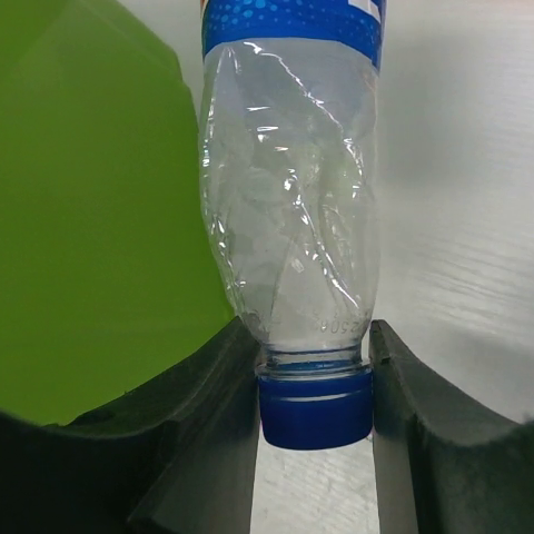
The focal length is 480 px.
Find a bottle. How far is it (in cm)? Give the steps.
Location: (289, 49)
Edges: (205, 221), (373, 225)
Size in pixels = √((373 - 205)² + (225 - 221)²) = 168 px
Real size ≈ 4.0 cm
Distance from the camera = focal length · real size / size in pixels = 480 · 4.0 / 168 = 11.4 cm
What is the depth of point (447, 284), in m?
0.22
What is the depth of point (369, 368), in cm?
12.1
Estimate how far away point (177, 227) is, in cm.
23.8
